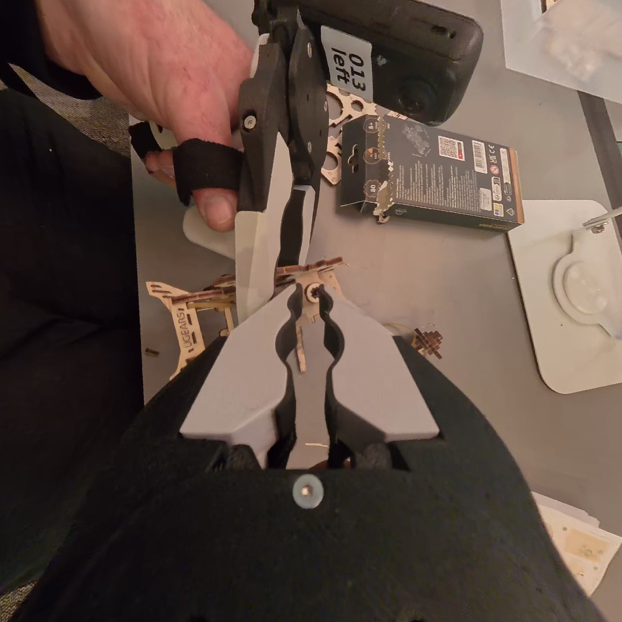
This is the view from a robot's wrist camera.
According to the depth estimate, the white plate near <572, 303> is 29.7 centimetres from the camera.
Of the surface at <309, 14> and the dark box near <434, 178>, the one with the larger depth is the dark box near <434, 178>.
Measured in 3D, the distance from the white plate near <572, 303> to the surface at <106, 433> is 47.9 centimetres.
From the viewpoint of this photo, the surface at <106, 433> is 20.5 centimetres away.
